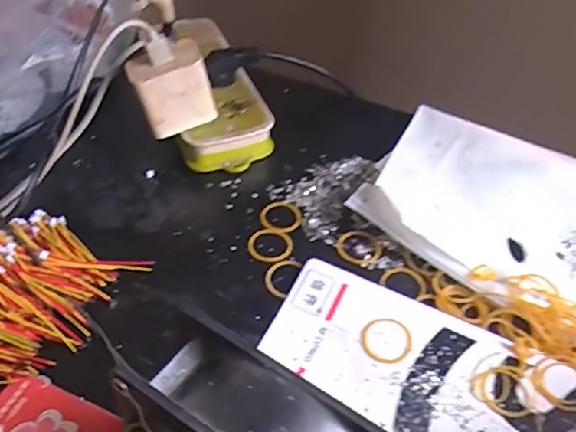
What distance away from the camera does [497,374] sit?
328mm

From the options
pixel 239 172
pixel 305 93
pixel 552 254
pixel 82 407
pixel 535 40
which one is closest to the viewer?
pixel 82 407

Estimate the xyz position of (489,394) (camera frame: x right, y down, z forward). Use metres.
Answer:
(0.120, 0.106, 0.320)

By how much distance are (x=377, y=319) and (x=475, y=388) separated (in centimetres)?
7.0

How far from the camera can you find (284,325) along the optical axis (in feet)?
1.13

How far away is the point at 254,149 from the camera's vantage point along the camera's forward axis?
43.9 cm

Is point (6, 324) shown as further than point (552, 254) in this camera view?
No

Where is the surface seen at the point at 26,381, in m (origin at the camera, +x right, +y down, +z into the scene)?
(-0.151, 0.095, 0.310)

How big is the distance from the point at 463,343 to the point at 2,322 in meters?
0.28

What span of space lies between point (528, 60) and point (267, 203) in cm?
67.6

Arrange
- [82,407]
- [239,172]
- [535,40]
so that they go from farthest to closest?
[535,40] > [239,172] > [82,407]

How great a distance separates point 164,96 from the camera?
0.39 meters

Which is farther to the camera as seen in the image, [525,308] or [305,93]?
[305,93]

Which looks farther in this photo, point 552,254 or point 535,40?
point 535,40

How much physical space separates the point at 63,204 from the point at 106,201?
0.03 m

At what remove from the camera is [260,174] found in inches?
17.15

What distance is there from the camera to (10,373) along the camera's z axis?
31.0 centimetres

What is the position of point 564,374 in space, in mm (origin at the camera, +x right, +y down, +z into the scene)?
(168, 96, 327)

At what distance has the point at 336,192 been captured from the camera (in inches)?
16.68

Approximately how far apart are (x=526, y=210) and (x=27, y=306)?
35.8 centimetres

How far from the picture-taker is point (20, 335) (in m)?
0.32

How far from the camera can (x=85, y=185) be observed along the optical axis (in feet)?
1.36

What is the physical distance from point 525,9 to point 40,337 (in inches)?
33.66
